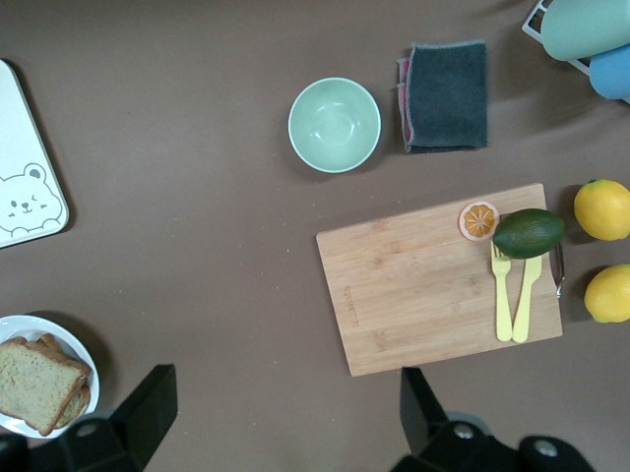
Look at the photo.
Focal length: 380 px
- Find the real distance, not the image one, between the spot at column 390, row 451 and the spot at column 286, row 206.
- 45.0 cm.
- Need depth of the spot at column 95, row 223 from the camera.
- 59.8 cm.
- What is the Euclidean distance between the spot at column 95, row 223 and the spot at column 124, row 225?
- 4.7 cm.
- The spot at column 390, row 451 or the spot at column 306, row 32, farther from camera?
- The spot at column 390, row 451.
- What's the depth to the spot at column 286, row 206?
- 57.3 cm.
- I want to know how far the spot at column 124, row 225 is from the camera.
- 59.6 cm.
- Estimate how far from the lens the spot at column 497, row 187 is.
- 54.6 cm.
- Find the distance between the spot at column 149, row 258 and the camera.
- 60.4 cm.
